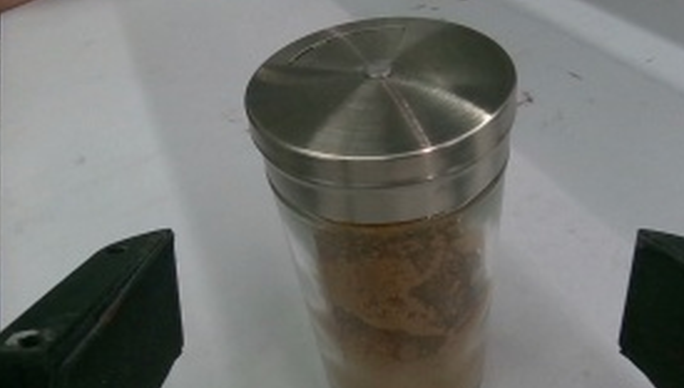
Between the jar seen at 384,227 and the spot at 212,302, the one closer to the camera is the jar seen at 384,227.
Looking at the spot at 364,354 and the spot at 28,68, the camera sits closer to the spot at 364,354.
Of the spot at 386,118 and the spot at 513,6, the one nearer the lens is the spot at 386,118.
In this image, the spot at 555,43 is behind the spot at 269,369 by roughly 12.6 cm.
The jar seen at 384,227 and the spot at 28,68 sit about 36.2 cm from each other.
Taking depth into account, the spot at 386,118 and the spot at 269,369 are 11.0 cm apart.
